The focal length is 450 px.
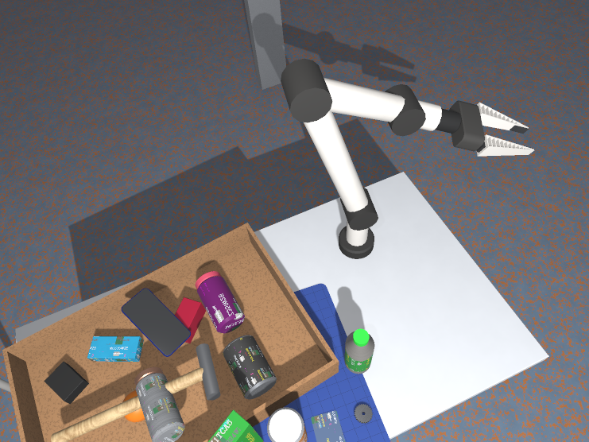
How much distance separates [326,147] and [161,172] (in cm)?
190.1

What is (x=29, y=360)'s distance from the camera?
1.02m

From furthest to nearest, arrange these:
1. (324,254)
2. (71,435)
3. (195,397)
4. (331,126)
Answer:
(324,254) → (195,397) → (71,435) → (331,126)

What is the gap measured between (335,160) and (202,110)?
83.82 inches

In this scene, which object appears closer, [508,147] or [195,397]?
[508,147]

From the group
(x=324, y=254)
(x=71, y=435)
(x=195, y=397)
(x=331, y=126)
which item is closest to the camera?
(x=331, y=126)

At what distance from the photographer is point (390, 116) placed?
0.82m

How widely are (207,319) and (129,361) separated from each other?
7.49 inches

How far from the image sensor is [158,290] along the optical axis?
1093mm

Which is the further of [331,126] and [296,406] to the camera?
[296,406]

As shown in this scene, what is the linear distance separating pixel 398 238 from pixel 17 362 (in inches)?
36.37

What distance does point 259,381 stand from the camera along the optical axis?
34.82 inches

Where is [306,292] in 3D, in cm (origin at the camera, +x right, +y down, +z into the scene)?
(2.8, 17.1, 106.7)

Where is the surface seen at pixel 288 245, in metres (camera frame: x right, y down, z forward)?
(-0.014, 0.062, 1.146)

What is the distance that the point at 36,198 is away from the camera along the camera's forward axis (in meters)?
2.46

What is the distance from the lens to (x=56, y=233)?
2315 millimetres

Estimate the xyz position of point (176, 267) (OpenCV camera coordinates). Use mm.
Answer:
(-282, 110, 1064)

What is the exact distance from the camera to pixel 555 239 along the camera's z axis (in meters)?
2.09

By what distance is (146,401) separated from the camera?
2.764 feet

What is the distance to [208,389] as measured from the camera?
84.5cm

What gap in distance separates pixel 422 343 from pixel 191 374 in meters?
0.49

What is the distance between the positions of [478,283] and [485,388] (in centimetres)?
23.8
